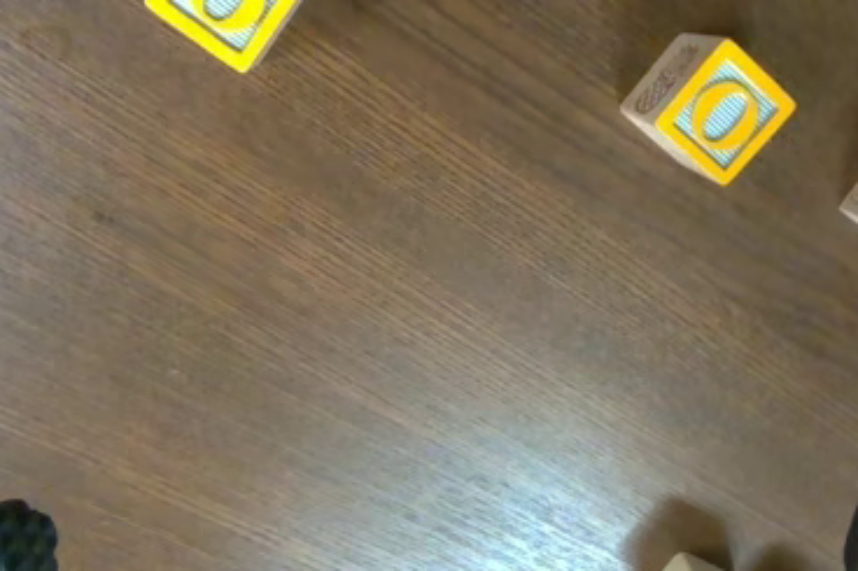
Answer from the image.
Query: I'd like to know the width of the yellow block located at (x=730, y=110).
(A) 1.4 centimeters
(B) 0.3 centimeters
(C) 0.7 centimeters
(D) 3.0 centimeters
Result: (D)
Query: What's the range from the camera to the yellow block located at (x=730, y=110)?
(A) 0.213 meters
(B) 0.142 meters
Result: (A)
